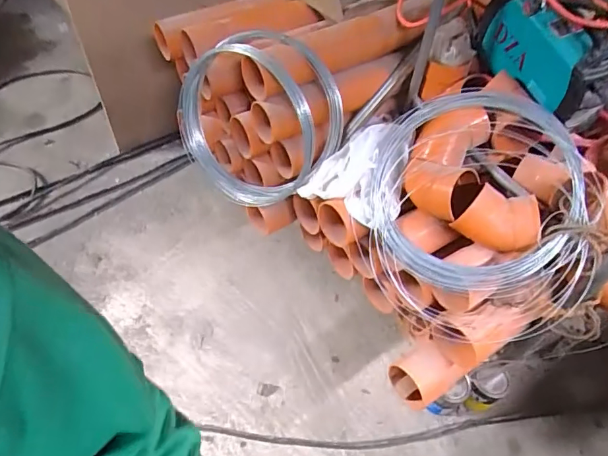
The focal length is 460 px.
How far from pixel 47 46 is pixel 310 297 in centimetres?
181.6

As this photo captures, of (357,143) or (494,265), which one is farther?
(357,143)

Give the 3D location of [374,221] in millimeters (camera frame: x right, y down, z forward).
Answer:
(156, -14, 1024)

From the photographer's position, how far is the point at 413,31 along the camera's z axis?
45.47 inches

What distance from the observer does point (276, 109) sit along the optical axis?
43.91 inches

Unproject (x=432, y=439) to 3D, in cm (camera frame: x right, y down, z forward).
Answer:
(34.8, 57.2, 125.1)

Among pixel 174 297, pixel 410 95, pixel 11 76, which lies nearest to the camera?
pixel 410 95

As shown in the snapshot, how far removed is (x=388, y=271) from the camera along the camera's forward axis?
1.079 meters

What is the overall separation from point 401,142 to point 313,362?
2.316ft

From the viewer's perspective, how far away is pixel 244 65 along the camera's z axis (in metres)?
1.090

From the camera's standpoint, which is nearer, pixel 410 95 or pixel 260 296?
pixel 410 95

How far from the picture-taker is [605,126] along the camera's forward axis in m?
1.095

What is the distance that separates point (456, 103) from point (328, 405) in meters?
0.861

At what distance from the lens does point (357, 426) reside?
1.266 metres

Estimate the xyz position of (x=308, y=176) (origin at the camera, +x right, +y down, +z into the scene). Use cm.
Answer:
(1.1, -12.8, 115.0)

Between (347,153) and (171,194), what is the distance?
87.9 cm

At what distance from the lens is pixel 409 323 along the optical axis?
1.108m

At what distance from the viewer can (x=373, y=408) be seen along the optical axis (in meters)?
1.302

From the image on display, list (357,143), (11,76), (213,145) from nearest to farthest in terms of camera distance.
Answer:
(357,143)
(213,145)
(11,76)

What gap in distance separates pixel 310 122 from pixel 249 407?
0.783 m

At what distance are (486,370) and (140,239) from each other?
3.734 feet

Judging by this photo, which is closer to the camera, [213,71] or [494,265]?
[494,265]

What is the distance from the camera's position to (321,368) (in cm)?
136.1
